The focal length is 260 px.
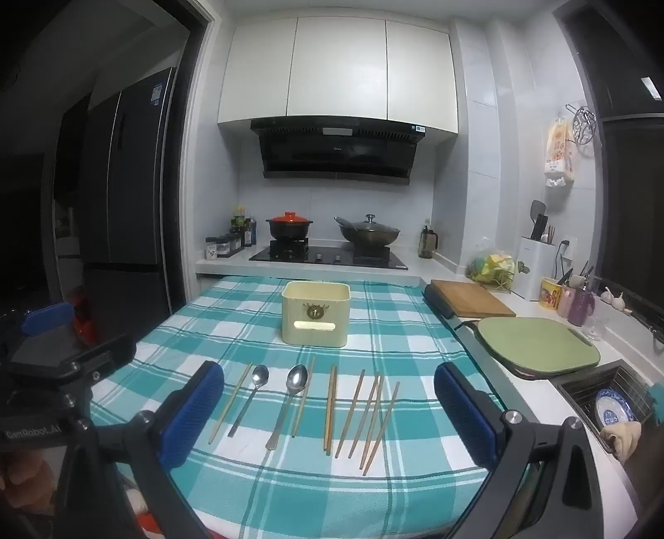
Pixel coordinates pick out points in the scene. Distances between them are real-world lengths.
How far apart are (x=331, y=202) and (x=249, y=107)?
77.1 cm

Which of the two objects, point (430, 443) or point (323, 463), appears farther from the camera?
point (430, 443)

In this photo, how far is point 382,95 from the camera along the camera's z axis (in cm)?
97.8

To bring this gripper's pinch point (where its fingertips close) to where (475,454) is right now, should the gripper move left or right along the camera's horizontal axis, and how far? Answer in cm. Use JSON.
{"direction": "right", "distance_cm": 5.1}

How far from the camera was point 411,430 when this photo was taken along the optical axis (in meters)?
0.356

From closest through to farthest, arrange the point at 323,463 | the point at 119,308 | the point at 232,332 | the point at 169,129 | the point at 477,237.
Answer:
the point at 323,463, the point at 232,332, the point at 169,129, the point at 477,237, the point at 119,308

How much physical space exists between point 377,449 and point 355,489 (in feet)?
0.266

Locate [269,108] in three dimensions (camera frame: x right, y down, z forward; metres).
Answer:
(-0.290, -0.895, 1.026)

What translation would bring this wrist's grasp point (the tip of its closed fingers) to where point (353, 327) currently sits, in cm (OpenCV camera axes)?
(7.0, 7.8, 58.1)

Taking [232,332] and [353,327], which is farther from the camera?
[353,327]

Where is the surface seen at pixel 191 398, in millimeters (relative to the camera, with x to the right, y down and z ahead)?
(-52, 42, 80)

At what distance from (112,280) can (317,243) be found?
131.1 cm

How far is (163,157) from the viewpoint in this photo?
86.1 cm

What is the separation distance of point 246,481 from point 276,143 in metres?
1.460

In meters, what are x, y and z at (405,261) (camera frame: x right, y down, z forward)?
(0.416, -0.140, 1.327)

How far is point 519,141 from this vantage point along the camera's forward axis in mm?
745

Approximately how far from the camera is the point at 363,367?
53.7 cm

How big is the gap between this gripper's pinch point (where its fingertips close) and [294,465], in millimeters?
268

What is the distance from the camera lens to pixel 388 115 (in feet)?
3.328

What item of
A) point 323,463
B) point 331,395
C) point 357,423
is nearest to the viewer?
point 323,463

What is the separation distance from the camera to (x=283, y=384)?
0.466 m

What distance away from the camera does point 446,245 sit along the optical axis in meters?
1.281

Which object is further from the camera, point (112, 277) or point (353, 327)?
point (112, 277)

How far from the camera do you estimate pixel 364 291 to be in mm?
994

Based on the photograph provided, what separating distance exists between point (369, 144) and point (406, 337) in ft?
3.534

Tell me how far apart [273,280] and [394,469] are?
0.891 meters

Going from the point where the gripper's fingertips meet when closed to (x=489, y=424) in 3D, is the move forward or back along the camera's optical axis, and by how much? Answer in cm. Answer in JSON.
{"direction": "back", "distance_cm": 6.6}
